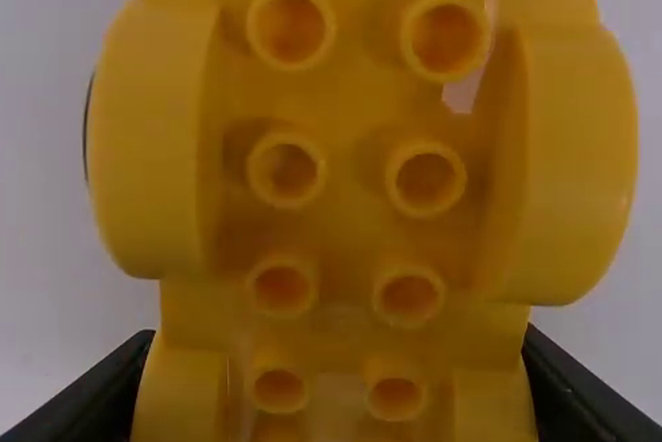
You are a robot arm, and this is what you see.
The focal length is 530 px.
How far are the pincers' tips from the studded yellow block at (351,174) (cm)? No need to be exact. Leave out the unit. 4
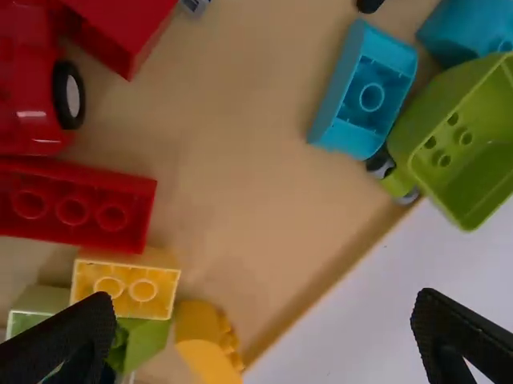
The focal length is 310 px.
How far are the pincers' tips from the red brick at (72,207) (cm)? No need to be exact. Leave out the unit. 10
